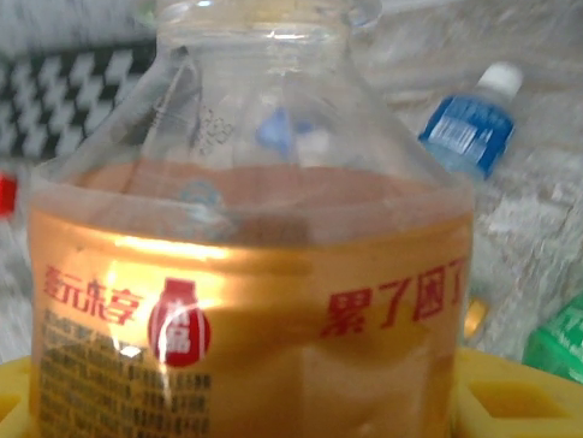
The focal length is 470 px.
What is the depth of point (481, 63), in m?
0.441
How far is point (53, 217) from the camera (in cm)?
6.4
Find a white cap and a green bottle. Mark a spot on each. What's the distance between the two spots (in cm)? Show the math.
White cap: pixel (504, 78), depth ≈ 37.6 cm
Green bottle: pixel (573, 347), depth ≈ 28.1 cm
Offset in the image plane ≈ 18.4 cm
Depth offset = 37.6 − 28.1 = 9.5 cm
Total distance = √(offset in the image plane² + depth offset²) = √(18.4² + 9.5²) = 20.7 cm
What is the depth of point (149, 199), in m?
0.062
